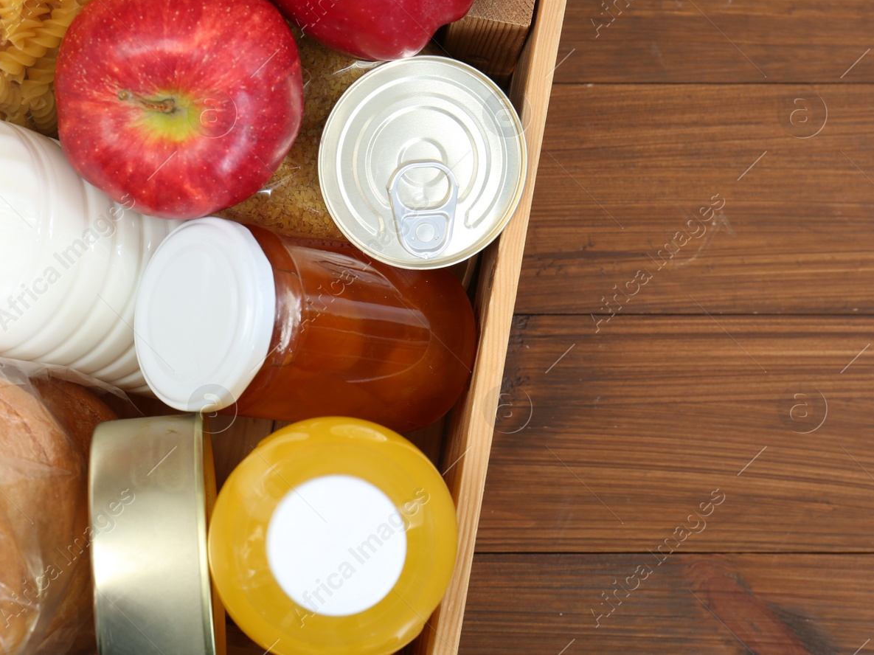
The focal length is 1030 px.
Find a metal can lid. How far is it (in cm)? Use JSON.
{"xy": [422, 161], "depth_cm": 36.0}
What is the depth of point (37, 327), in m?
0.362
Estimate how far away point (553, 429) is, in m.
0.464
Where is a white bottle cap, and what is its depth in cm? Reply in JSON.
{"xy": [203, 314], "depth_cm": 34.1}
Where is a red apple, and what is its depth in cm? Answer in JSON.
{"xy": [178, 94], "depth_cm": 33.6}
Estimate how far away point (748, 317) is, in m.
0.469
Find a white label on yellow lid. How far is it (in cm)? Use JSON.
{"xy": [336, 544], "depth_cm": 32.1}
